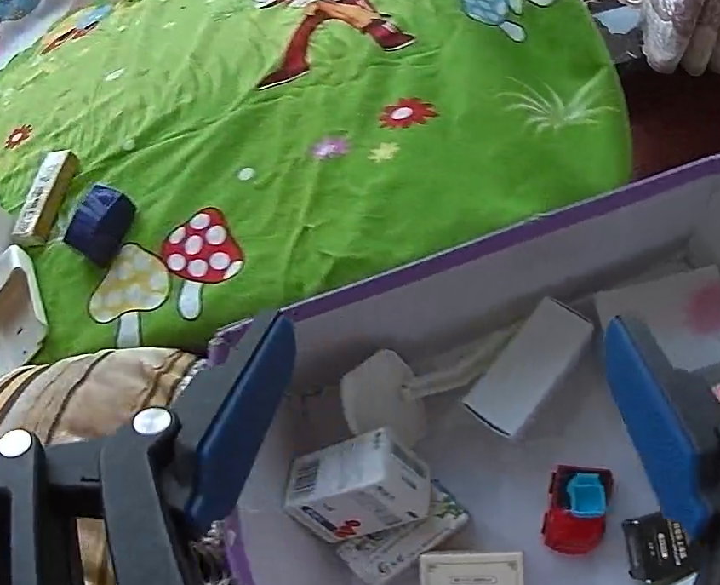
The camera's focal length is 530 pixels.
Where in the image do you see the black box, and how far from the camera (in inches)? (660, 542), 8.7 inches
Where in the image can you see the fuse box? I can't tell, because I don't see any fuse box.
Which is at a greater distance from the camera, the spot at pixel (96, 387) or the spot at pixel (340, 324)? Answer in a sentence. The spot at pixel (340, 324) lies farther out.
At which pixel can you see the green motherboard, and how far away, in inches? I can't find the green motherboard in this picture.
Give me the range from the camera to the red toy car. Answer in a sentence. It's roughly 9.5 inches from the lens.
